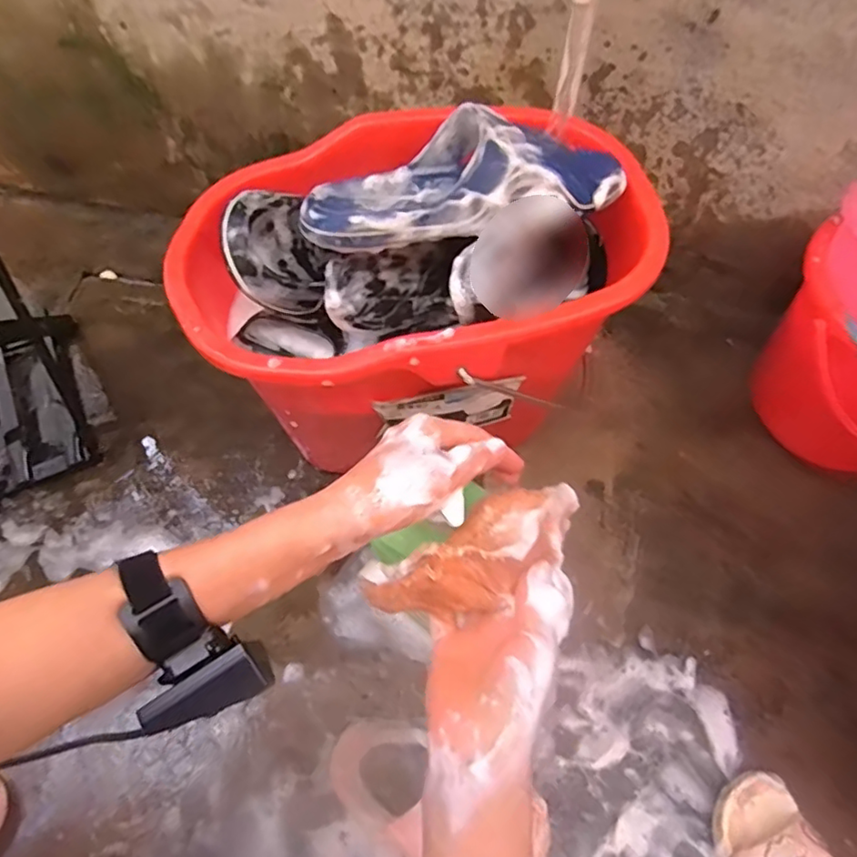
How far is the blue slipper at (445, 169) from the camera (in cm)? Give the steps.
Edge pixels: (300, 229), (620, 164)
Real span parallel to the image plane ≈ 26.5 cm
Apparent span = √((620 − 300)² + (229 − 164)²) = 327 px
Focal length ≈ 600 px
Depth = focal length × real span / apparent span = 600 × 26.5 / 327 = 48.6 cm
